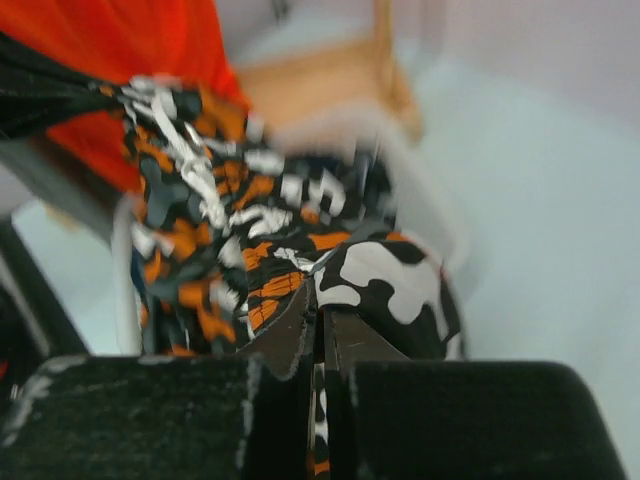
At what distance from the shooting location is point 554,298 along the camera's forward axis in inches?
17.58

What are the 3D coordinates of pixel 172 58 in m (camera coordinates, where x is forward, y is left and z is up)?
(0.543, 0.213, 0.257)

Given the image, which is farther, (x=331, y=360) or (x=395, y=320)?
(x=395, y=320)

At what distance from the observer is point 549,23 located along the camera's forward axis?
503 mm

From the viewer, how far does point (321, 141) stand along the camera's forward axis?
1.715ft

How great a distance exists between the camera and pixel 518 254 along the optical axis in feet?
1.591

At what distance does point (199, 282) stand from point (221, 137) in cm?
12.7

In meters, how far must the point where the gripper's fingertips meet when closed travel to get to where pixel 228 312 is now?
0.202

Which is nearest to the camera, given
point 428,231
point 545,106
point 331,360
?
point 331,360

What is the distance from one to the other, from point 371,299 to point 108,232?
443 millimetres

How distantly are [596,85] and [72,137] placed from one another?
0.634m

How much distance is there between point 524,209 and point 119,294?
511 millimetres

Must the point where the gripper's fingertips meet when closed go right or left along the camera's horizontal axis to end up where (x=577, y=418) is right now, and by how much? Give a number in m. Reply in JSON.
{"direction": "right", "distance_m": 0.022}

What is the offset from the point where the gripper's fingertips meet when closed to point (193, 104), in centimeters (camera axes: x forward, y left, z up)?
(17.5, 10.8, 13.2)

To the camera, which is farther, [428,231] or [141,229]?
[428,231]

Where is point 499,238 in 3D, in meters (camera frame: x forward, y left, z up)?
(0.502, -0.226, 0.005)

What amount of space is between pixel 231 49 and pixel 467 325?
0.750 m

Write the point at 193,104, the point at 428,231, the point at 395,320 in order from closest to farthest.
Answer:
the point at 395,320 < the point at 193,104 < the point at 428,231

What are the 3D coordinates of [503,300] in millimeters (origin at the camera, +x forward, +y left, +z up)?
(456, -210, -68)

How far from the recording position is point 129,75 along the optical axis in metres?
0.463

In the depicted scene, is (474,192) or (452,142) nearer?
(474,192)

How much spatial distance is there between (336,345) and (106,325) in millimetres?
545

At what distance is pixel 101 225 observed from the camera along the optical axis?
0.455 metres

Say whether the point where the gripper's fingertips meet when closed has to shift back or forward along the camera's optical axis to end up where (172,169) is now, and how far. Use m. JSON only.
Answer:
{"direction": "forward", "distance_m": 0.175}

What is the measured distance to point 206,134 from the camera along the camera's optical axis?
1.077 ft

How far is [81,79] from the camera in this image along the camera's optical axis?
27.8 centimetres

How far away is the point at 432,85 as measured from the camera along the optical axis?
694mm
